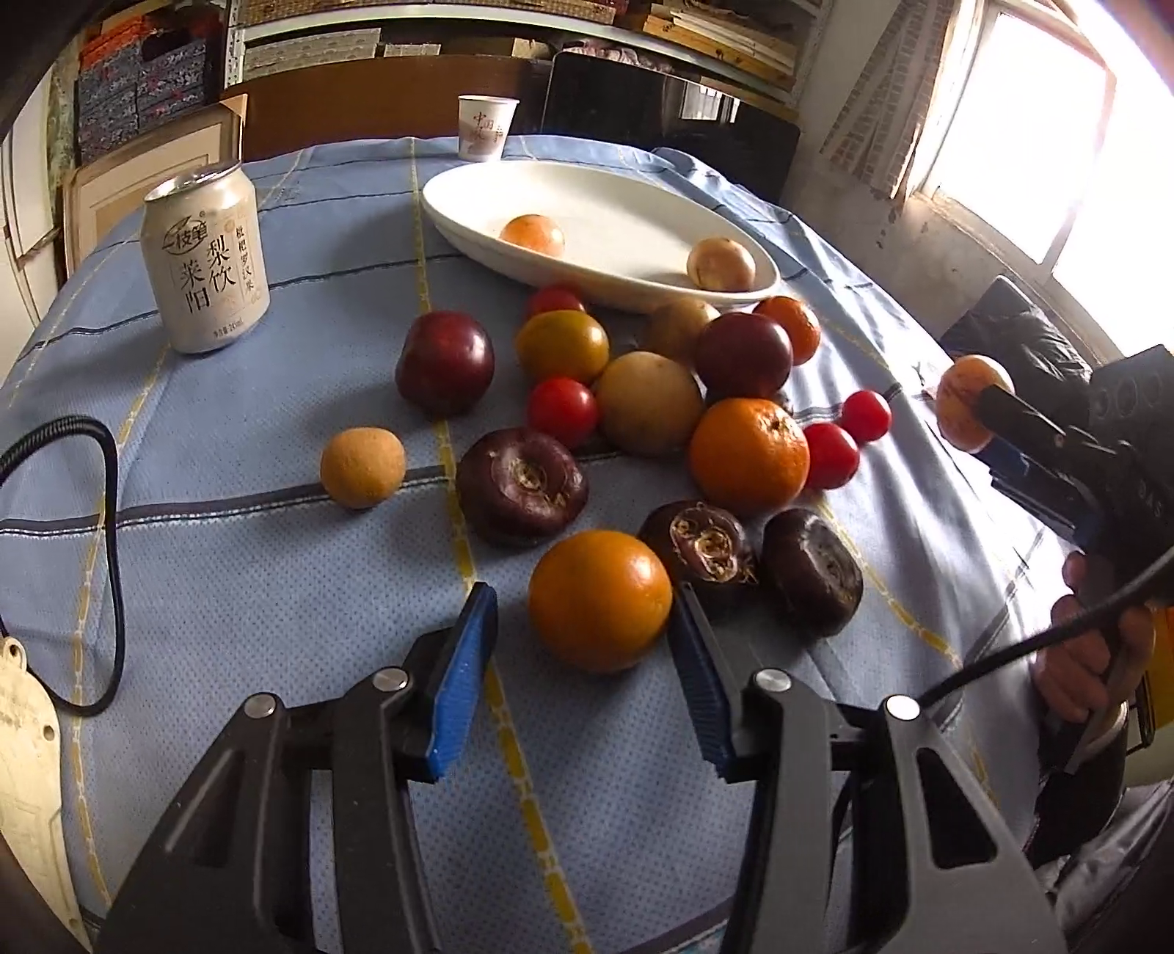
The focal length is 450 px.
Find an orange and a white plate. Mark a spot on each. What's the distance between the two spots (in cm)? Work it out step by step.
Orange: at (601, 591), depth ≈ 10.1 cm
White plate: at (629, 233), depth ≈ 32.4 cm
Difference in the image plane ≈ 22.9 cm
Depth difference = 32.4 − 10.1 = 22.3 cm
Distance = √(difference in the image plane² + depth difference²) = √(22.9² + 22.3²) = 32.0 cm
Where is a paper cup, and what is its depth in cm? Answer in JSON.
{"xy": [483, 117], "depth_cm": 38.2}
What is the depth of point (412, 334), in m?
0.15
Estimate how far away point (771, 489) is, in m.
0.15
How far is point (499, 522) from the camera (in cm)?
13.3
